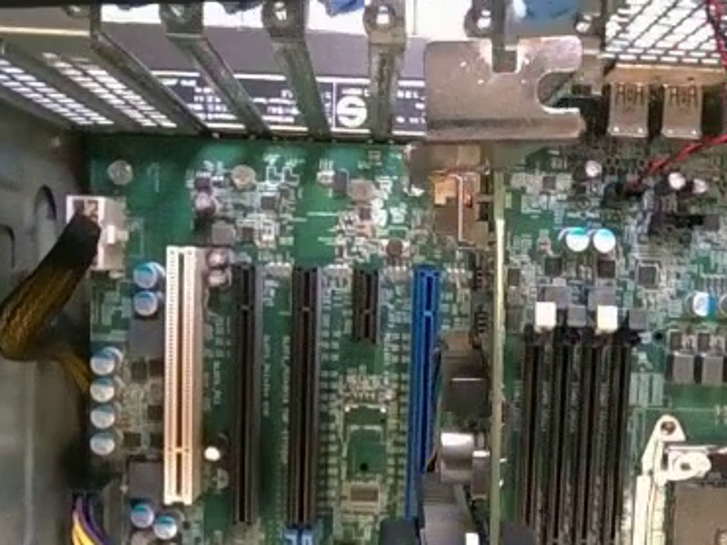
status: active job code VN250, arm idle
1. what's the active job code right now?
the active job code is VN250.
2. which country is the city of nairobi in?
nairobi is in kenya.
3. I want to know how far the motherboard at (336, 255) is from the camera. Report lengths in centimetres.
26.9 cm
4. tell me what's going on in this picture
it's a look inside an open computer case with a green circuit board full of slots, capacitors and small chips. there are white, black and blue expansion slots, and more long black slots over on the right. a bundle of cables comes in from the left and metal slot covers run along the top.
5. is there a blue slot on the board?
yes, there's one
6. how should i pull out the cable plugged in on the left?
power off, then grip the connector, not the wires
